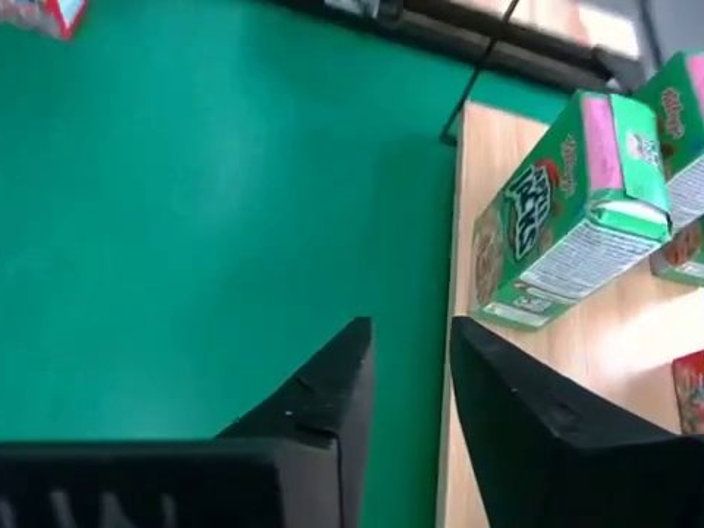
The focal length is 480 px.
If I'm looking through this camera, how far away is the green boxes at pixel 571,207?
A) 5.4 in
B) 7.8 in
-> B) 7.8 in
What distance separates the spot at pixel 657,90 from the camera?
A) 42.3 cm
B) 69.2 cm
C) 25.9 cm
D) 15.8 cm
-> C) 25.9 cm
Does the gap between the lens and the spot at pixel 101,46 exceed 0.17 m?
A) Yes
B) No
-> A) Yes
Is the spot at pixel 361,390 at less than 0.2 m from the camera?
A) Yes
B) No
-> A) Yes
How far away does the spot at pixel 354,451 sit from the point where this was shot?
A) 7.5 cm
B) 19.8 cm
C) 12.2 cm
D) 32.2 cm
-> A) 7.5 cm
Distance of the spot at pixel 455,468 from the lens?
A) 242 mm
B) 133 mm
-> A) 242 mm
